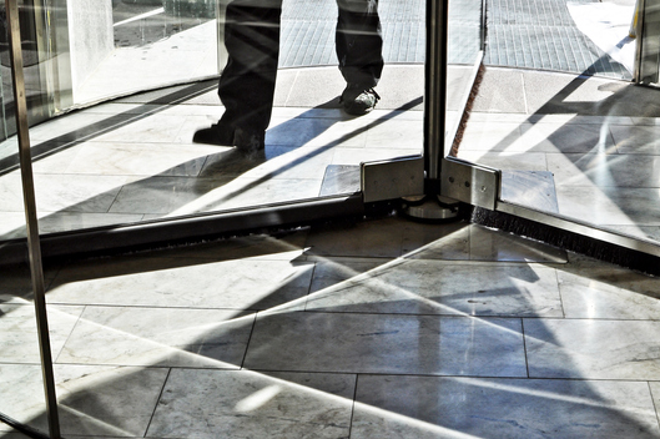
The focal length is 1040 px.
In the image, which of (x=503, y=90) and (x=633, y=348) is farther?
(x=503, y=90)

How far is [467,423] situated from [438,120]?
3.99 feet

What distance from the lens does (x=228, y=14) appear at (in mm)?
2946

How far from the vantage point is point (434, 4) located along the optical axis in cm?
309

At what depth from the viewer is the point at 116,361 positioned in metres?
2.58

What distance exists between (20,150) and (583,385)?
137cm

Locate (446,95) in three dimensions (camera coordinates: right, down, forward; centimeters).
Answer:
(36, -38, 320)

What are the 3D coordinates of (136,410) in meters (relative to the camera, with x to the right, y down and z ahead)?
(-0.44, 0.44, 2.38)

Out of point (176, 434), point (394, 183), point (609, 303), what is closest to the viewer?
point (176, 434)

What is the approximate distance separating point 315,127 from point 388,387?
3.34 ft

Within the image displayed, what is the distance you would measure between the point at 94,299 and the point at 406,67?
115cm

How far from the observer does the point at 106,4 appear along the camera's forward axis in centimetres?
273

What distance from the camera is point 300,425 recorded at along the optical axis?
2311 mm

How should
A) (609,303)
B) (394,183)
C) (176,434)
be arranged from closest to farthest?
1. (176,434)
2. (609,303)
3. (394,183)

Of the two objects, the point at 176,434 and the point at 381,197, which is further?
the point at 381,197

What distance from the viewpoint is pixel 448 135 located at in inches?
130

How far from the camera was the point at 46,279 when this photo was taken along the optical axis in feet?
9.81

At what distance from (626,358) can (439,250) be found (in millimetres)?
772

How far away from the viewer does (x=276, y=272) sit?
119 inches

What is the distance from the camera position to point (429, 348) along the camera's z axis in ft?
8.56

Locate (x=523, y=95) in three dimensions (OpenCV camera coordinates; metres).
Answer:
(0.58, -0.37, 3.11)

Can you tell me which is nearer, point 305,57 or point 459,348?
point 459,348

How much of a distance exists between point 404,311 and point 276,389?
499 millimetres
